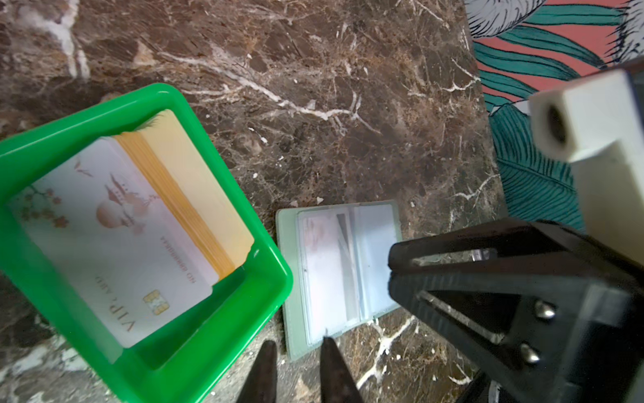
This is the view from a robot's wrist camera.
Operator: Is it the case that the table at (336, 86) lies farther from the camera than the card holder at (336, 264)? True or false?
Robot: true
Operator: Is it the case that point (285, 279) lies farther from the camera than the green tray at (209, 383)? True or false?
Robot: true
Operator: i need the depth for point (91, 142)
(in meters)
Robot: Estimated at 0.118 m.
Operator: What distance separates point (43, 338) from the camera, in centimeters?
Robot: The camera is 12.1 cm from point (43, 338).
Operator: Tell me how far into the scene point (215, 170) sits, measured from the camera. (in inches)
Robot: It's about 5.9 in away.
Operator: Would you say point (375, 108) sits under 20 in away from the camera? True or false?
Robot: true
